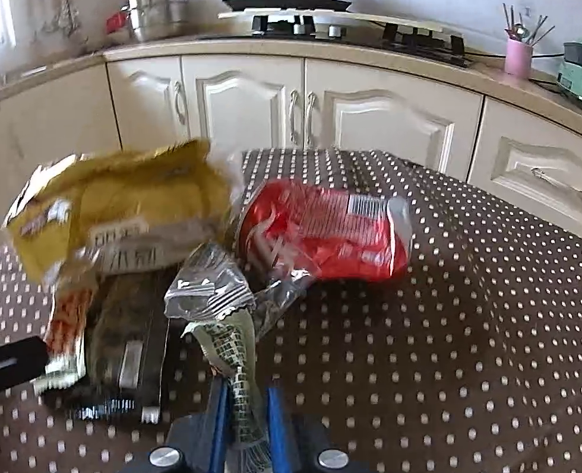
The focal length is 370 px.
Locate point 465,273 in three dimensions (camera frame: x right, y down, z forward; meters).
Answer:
(0.119, 0.020, 0.228)

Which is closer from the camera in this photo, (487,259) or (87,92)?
(487,259)

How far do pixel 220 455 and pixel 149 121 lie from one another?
50.96 inches

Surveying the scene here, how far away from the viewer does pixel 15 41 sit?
117.1 cm

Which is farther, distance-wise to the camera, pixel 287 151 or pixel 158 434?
pixel 287 151

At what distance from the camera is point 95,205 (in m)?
0.175

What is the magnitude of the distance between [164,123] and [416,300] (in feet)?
3.776

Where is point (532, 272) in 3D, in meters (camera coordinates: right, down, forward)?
(0.185, 0.018, 0.235)

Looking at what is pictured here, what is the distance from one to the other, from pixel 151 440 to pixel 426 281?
0.593 feet

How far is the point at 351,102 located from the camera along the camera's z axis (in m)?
0.797

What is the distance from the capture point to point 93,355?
152 millimetres

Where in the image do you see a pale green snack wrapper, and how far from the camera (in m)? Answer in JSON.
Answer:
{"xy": [237, 380], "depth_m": 0.111}

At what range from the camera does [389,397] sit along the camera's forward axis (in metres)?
0.154

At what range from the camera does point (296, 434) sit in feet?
0.270

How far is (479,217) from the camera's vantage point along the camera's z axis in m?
0.292

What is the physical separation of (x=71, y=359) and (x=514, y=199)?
0.811m

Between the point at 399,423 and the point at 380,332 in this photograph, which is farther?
the point at 380,332

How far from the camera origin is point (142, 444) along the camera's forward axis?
0.127 m
